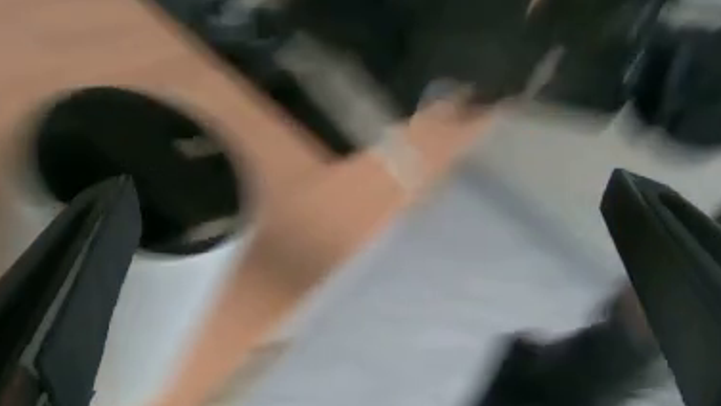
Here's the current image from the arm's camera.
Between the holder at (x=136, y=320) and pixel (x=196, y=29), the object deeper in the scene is pixel (x=196, y=29).
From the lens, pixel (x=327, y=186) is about 78.8 centimetres away.
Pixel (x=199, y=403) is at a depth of 50.0 centimetres.
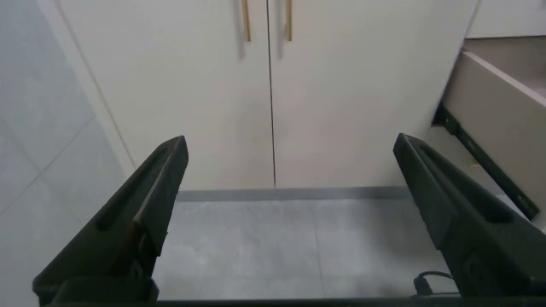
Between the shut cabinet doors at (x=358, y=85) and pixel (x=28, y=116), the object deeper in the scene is the shut cabinet doors at (x=358, y=85).
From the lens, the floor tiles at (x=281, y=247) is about 84.4 centimetres away.
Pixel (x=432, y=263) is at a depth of 78.8 centimetres.
